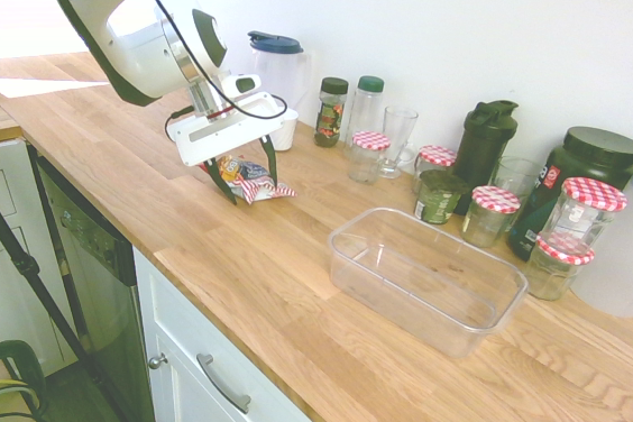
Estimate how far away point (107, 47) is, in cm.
55.9
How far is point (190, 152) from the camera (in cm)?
78.8
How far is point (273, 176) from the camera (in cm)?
82.7
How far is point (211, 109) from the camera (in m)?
0.741
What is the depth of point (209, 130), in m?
0.779
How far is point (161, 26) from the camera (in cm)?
62.1
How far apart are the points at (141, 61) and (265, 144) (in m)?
0.258
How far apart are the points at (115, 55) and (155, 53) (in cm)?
6.2
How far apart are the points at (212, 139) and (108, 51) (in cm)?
24.8
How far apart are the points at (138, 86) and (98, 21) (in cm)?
13.4
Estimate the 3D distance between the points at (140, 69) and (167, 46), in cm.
5.0
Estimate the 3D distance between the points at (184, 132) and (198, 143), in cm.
2.9
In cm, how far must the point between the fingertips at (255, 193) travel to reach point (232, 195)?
4.5
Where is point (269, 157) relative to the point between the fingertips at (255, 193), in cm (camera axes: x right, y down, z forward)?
2.9, -6.2, -3.6
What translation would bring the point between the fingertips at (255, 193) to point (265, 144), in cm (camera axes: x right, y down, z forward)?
2.1, -8.4, -4.6
